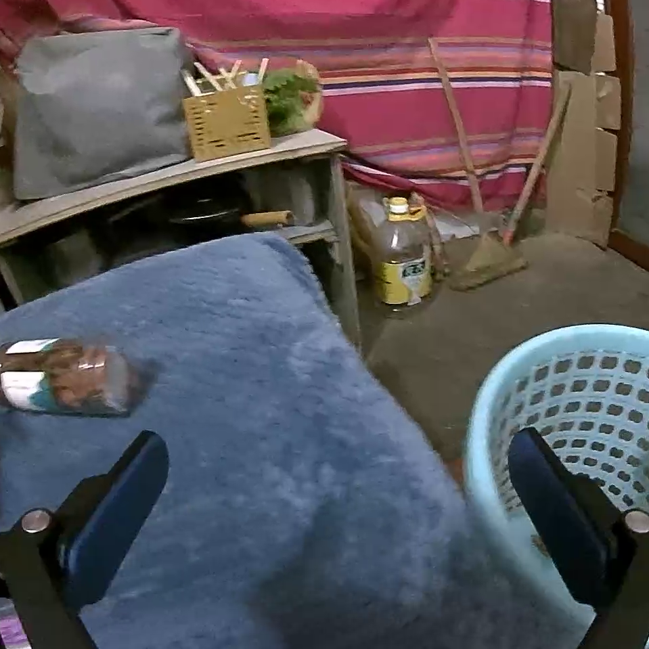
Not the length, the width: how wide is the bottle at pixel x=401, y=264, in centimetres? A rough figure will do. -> 16 centimetres
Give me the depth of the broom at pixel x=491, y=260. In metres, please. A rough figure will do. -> 1.34 metres
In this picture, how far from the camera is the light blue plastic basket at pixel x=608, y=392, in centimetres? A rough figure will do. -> 31 centimetres
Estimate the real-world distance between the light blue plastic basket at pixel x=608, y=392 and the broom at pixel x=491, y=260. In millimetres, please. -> 1101 millimetres
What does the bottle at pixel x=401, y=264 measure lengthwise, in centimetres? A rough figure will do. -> 31 centimetres
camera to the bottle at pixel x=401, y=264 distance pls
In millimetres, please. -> 1119 millimetres
